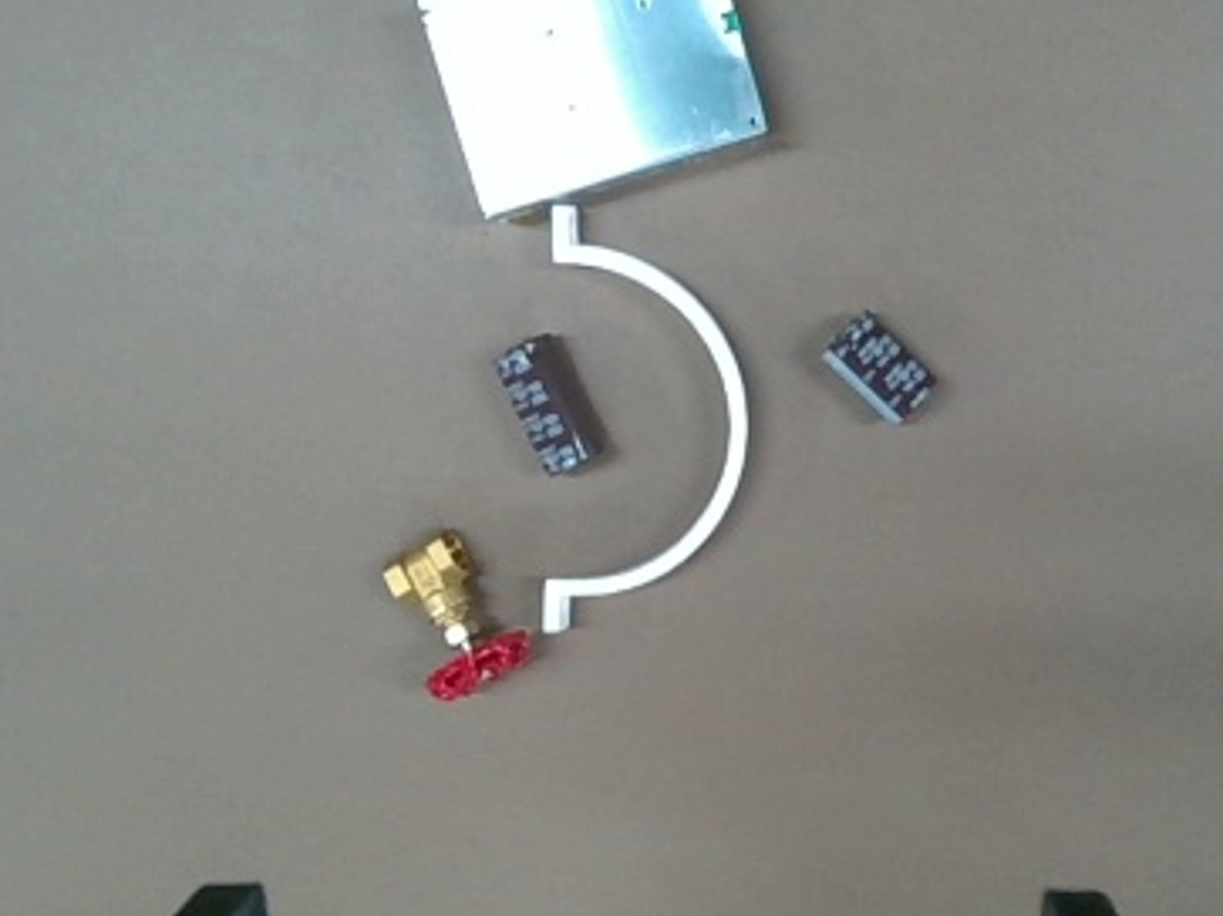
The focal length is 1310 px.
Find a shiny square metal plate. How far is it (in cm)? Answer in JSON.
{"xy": [594, 58], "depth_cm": 56.2}
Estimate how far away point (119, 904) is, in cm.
66.7
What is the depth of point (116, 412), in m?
0.630
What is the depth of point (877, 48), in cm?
59.3
